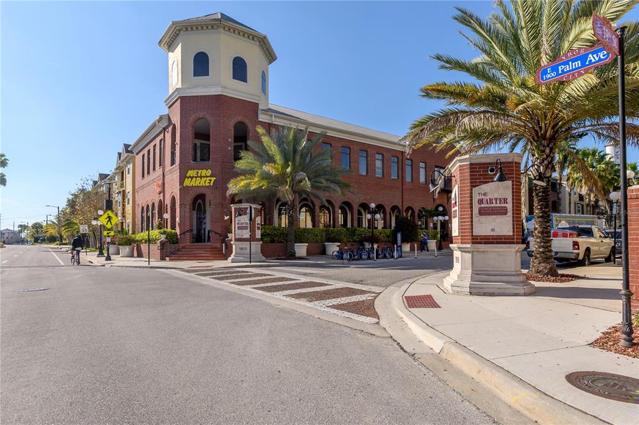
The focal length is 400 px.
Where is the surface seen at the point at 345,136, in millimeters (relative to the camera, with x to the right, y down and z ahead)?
(2218, -6520, 34344)

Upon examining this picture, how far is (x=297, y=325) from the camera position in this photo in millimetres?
6801

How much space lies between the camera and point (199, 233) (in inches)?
1227

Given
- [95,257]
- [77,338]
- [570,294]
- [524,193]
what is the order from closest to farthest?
1. [77,338]
2. [570,294]
3. [524,193]
4. [95,257]

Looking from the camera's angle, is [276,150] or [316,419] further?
[276,150]

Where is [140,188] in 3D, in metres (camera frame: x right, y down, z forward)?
(-17.49, -2.31, 39.09)

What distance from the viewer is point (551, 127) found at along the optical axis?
468 inches

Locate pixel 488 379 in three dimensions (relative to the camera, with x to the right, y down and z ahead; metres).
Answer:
(1.78, 1.75, 4.22)

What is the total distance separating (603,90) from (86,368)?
11832 millimetres

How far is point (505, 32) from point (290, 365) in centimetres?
1185

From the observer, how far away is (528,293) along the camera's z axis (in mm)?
9227

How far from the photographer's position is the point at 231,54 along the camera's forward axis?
28.1 m

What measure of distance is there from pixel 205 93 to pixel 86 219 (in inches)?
1232

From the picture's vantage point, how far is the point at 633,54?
10.1 metres

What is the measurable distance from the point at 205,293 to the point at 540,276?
982 centimetres

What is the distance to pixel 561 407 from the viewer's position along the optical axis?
341cm

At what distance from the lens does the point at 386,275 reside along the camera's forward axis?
14453 millimetres

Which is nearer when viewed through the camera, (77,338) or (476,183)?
(77,338)

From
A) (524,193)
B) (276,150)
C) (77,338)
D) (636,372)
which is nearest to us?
(636,372)

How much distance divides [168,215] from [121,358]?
82.0 feet

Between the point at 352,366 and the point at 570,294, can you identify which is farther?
the point at 570,294

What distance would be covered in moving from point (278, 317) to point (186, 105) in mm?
23867

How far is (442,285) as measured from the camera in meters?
11.2
